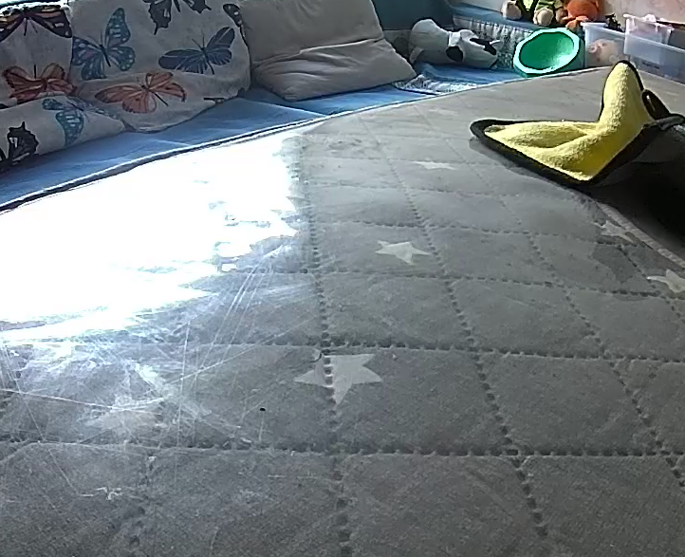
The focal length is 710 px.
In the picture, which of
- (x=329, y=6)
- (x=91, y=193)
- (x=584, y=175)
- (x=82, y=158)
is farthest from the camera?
(x=329, y=6)

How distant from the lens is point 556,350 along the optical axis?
0.251 metres

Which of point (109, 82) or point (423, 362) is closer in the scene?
point (423, 362)

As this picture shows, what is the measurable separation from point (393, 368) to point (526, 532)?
0.078 m

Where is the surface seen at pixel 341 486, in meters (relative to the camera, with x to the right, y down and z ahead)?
(0.000, 0.055, 0.182)

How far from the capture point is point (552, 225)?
36.1cm

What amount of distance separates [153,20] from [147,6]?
0.044 m

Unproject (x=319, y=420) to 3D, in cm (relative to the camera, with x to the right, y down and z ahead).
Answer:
(-0.7, 4.2, 20.6)

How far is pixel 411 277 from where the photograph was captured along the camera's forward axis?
0.292 m

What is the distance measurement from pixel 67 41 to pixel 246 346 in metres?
1.566

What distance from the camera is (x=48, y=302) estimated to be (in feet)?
0.854

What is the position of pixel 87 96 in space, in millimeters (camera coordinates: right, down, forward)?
(-582, -449, 1557)

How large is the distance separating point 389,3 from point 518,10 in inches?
20.21

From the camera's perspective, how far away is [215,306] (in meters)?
0.261

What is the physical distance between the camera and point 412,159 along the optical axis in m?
0.435

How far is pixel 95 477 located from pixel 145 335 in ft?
0.240

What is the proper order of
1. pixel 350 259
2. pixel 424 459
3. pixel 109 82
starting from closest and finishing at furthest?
1. pixel 424 459
2. pixel 350 259
3. pixel 109 82

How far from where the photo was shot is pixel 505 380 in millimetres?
231

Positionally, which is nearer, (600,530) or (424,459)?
(600,530)

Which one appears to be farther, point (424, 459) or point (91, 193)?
point (91, 193)

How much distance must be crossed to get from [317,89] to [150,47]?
0.497 meters

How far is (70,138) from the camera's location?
146.4 centimetres

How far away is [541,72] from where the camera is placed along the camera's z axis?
7.616 feet
